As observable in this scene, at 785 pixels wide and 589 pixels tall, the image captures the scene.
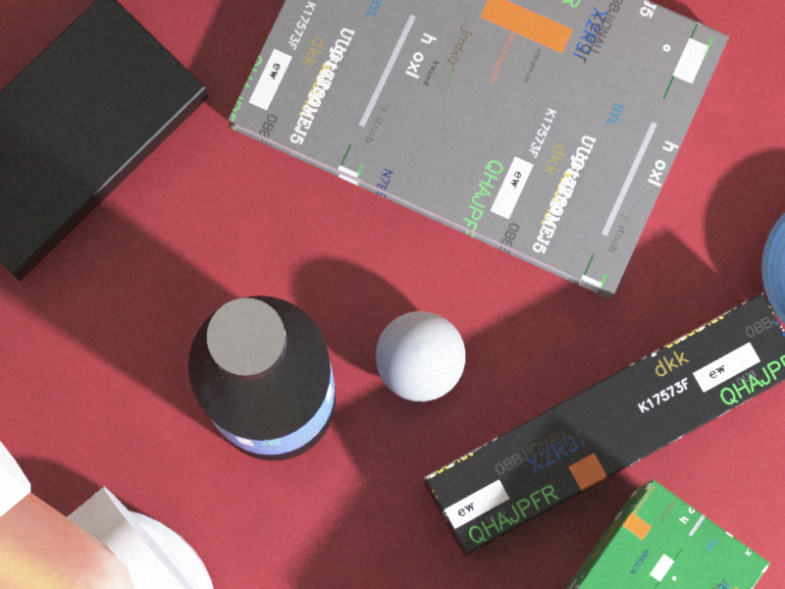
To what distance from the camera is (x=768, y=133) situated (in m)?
1.119

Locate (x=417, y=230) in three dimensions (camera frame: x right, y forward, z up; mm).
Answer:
(12, 1111, 32)

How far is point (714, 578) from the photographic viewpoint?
1.013 metres

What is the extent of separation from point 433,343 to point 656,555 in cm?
14.4

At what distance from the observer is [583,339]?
110.3cm

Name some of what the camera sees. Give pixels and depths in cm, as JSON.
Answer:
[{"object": "book", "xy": [492, 114], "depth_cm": 110.1}, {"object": "box", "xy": [610, 425], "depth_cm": 105.9}]

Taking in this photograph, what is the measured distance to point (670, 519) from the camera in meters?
1.017

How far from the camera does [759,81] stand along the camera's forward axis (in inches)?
44.21

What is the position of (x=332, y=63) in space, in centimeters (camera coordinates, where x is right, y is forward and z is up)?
(-2.9, 110.4, 11.3)

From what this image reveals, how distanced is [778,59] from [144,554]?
41.1 centimetres

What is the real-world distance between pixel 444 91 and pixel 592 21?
0.264 feet

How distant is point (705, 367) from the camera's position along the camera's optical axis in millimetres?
1063

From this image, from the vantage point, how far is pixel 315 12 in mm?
1108

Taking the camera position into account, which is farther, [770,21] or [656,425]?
[770,21]

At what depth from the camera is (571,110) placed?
1.101 meters

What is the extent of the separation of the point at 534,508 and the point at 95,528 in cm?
21.4
